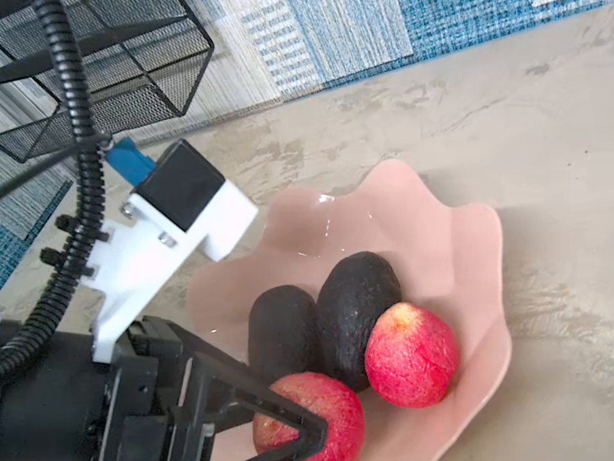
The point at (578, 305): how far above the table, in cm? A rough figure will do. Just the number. 0
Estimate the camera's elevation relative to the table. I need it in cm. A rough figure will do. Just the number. 28
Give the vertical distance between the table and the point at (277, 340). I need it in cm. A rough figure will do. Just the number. 6
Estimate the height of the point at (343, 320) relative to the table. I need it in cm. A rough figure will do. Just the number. 6
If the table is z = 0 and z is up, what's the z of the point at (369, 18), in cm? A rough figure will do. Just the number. 4
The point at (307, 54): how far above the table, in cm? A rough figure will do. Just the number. 3
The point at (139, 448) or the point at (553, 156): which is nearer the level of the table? point at (553, 156)
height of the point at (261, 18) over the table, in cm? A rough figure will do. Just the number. 8
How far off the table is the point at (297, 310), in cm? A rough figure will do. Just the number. 5
